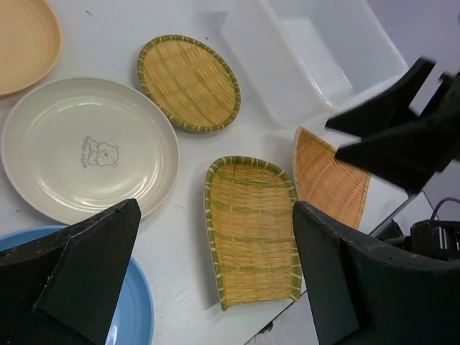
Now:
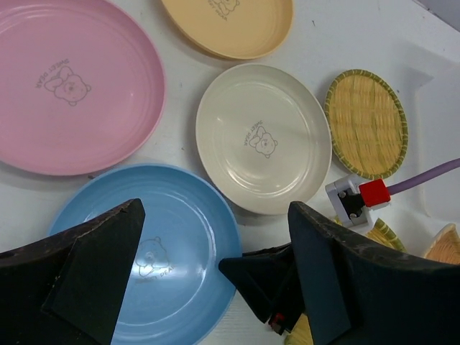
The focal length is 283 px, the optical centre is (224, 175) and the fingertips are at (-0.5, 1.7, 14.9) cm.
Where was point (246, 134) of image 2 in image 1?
[80, 157]
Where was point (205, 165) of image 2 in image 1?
[47, 212]
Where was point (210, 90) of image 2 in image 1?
[6, 136]
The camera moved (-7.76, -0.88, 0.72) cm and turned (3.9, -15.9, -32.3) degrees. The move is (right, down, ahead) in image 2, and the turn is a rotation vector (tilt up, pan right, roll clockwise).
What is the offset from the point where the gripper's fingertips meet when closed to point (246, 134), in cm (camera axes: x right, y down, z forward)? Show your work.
In image 1: (80, 157)
Lens distortion: small
With the camera's turn undone = (80, 157) rotated by (-3.9, 15.9, 32.3) degrees = (189, 129)
Shift in x = 189 - 246 = -57 px
Pixels from centre = 189 - 224 = -35 px
Depth = (focal length * move right - pixels from centre * move ahead) / shift = (283 * (-7.76) - (-35) * 0.72) / (-57) = (-2196.08 - (-25.2)) / (-57) = -2170.88 / (-57) = 38.1 cm
Right of the camera = (x - centre x) * depth / focal length = (246 - 224) * 38.1 / 283 = 3.0 cm
Down from the camera = (y - centre y) * depth / focal length = (134 - 175) * 38.1 / 283 = -5.5 cm
Offset = (right, down, depth) - fingertips = (3.0, -5.5, 38.1) - (-0.5, 1.7, 14.9) = (3.5, -7.2, 23.2) cm
Would the fingertips close on that exact spot? no
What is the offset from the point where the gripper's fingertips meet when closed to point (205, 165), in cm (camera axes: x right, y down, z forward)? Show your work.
In image 1: (47, 212)
Lens distortion: small
With the camera's turn undone = (47, 212) rotated by (-3.9, 15.9, 32.3) degrees = (140, 157)
Shift in x = 140 - 205 = -65 px
Pixels from centre = 140 - 224 = -84 px
Depth = (focal length * move right - pixels from centre * move ahead) / shift = (283 * (-7.76) - (-84) * 0.72) / (-65) = (-2196.08 - (-60.48)) / (-65) = -2135.6 / (-65) = 32.9 cm
Right of the camera = (x - centre x) * depth / focal length = (205 - 224) * 32.9 / 283 = -2.2 cm
Down from the camera = (y - centre y) * depth / focal length = (165 - 175) * 32.9 / 283 = -1.2 cm
Offset = (right, down, depth) - fingertips = (-2.2, -1.2, 32.9) - (-0.5, 1.7, 14.9) = (-1.7, -2.9, 18.0) cm
Would the fingertips close on that exact spot? no
